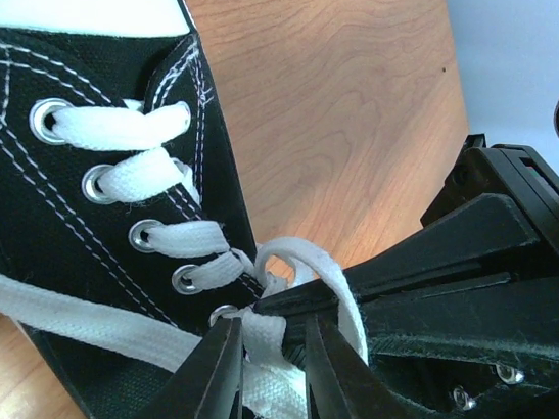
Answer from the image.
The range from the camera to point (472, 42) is 569 millimeters.
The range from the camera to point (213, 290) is 109 millimeters.
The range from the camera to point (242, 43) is 189 millimeters.
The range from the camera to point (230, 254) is 109 millimeters.
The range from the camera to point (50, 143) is 83 millimeters.
